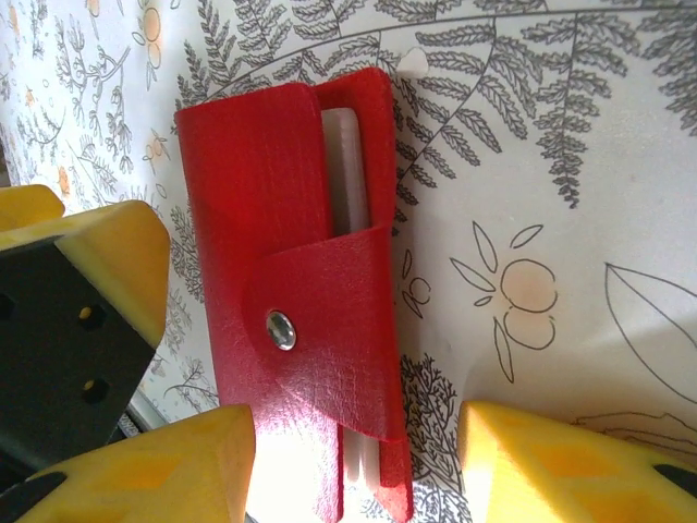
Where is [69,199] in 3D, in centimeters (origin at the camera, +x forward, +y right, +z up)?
(27.1, -18.2, 3.9)

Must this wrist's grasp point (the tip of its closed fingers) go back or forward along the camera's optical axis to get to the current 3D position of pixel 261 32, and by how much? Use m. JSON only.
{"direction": "forward", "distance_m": 0.019}

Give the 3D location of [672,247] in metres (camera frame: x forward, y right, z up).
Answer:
(0.062, 0.047, 0.002)

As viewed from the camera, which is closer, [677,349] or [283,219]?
[677,349]

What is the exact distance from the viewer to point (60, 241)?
8.8cm

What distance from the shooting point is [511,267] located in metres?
0.080

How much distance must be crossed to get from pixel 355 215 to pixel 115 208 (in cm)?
6.8

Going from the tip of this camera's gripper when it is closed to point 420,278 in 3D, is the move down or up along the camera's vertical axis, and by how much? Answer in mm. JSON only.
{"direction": "up", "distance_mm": 32}

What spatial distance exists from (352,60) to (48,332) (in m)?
0.087

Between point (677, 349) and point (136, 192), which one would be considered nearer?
point (677, 349)

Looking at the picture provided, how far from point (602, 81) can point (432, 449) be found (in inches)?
3.36

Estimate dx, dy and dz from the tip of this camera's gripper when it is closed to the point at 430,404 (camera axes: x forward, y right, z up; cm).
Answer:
(0.8, 1.8, 0.1)

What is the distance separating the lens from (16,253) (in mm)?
82

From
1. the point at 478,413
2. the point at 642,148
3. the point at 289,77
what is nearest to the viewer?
the point at 642,148

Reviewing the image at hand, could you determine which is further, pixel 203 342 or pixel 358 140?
pixel 203 342

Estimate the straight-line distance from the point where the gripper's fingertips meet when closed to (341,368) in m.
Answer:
0.013

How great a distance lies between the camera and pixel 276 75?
112mm

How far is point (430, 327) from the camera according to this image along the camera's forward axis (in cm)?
9.6

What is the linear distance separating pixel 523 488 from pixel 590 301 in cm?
3.2

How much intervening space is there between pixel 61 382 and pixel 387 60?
9.8 centimetres

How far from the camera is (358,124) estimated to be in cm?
8.6

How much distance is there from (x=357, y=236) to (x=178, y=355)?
15.7 cm

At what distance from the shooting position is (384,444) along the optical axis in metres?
0.102

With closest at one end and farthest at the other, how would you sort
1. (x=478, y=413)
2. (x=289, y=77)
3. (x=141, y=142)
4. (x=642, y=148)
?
(x=642, y=148)
(x=478, y=413)
(x=289, y=77)
(x=141, y=142)

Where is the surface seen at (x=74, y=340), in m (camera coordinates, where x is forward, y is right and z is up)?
(0.092, -0.060, -0.017)

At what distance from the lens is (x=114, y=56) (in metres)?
0.178

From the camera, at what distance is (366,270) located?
0.081 meters
